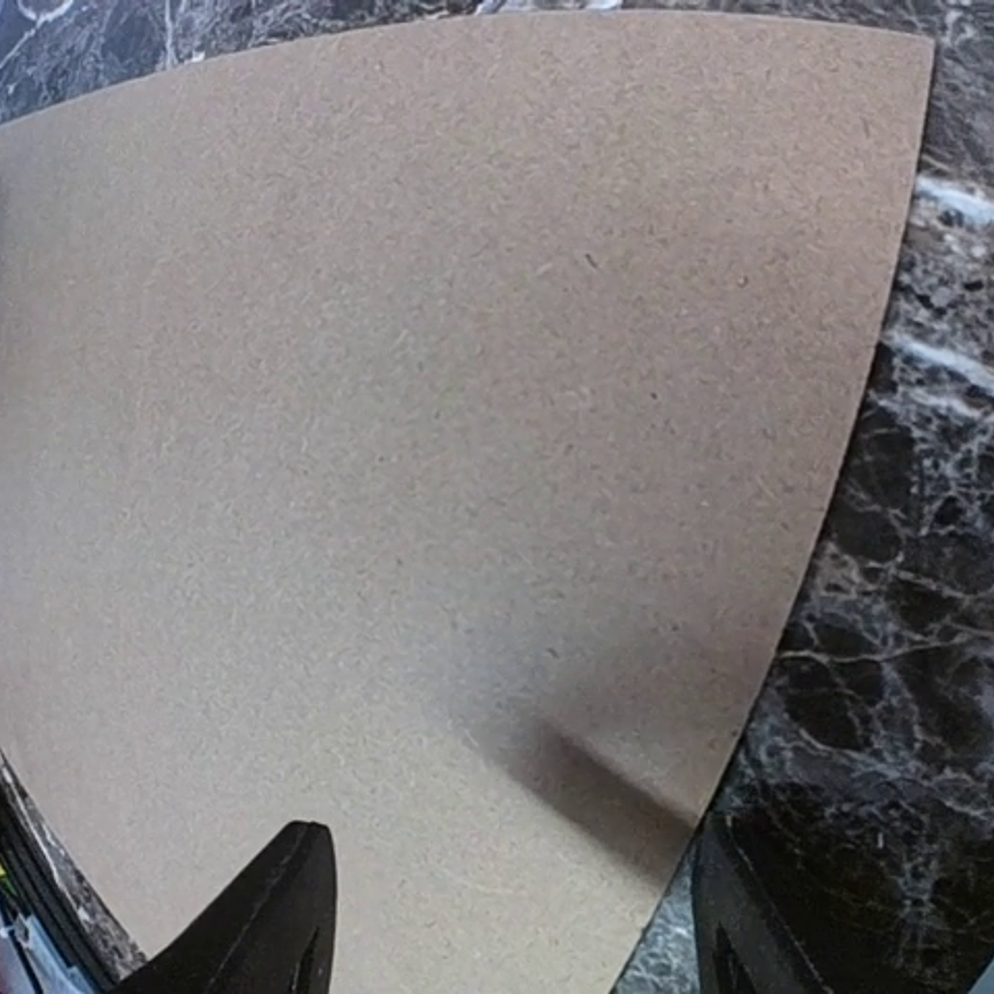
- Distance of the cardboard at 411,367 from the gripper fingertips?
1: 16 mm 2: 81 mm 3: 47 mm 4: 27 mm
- 2
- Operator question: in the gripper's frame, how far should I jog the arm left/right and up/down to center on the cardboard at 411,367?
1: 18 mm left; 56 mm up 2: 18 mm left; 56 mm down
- 1
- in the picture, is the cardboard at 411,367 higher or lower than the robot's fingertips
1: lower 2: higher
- 2
